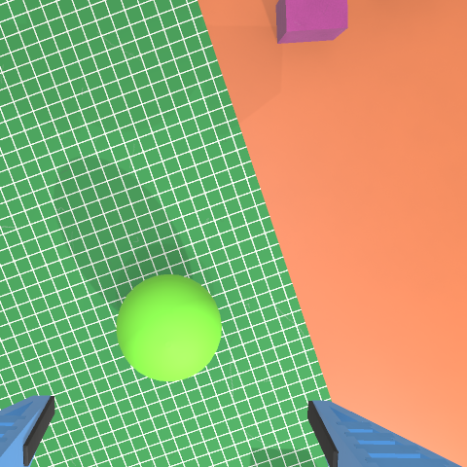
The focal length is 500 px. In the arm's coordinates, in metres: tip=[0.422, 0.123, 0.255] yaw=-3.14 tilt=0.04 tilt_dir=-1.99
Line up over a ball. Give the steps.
Ball: at (168, 327)
Where the gripper would land: (178, 280)
Error right in the picture ≈ -0.005 m
Error up in the picture ≈ -0.022 m
Picture right, in the arm's axes = (cos(yaw), sin(yaw)) = (cos(-3.14), sin(-3.14)) = (-1.000, -0.002)
Picture up, in the arm's axes = (-sin(yaw), cos(yaw)) = (0.002, -1.000)
Move = error right * picture right + error up * picture up = -0.005 * (-1.000, -0.002) + (-0.022) * (0.002, -1.000) = (0.005, 0.022) m
Goal = tip + move = (0.422, 0.123) + (0.005, 0.022) = (0.427, 0.145) m
Distance to move = sqrt(0.005^2 + 0.022^2) = 0.023 m
Already lined up (within 0.02 m)? 0.023 >= 0.02, so no
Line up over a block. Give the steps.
Block: at (310, 19)
Where the gripper would land: (178, 280)
Error right in the picture ≈ 0.076 m
Error up in the picture ≈ 0.158 m
Picture right, in the arm's axes = (cos(yaw), sin(yaw)) = (cos(-3.14), sin(-3.14)) = (-1.000, -0.002)
Picture up, in the arm's axes = (-sin(yaw), cos(yaw)) = (0.002, -1.000)
Move = error right * picture right + error up * picture up = 0.076 * (-1.000, -0.002) + 0.158 * (0.002, -1.000) = (-0.076, -0.158) m
Goal = tip + move = (0.422, 0.123) + (-0.076, -0.158) = (0.346, -0.035) m
Distance to move = sqrt((-0.076)^2 + (-0.158)^2) = 0.175 m
Already lined up (within 0.02 m)? 0.175 >= 0.02, so no
